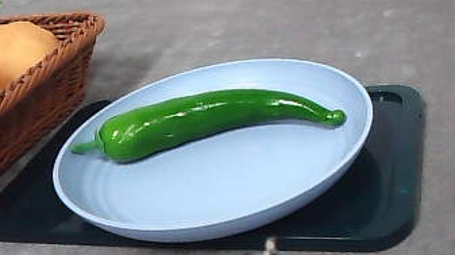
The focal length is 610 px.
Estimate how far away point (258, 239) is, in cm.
32.4
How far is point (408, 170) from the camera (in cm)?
34.5
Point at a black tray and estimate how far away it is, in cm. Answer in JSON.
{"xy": [366, 213], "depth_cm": 32.3}
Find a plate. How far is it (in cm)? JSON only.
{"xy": [226, 184], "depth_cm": 36.9}
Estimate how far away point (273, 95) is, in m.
0.405
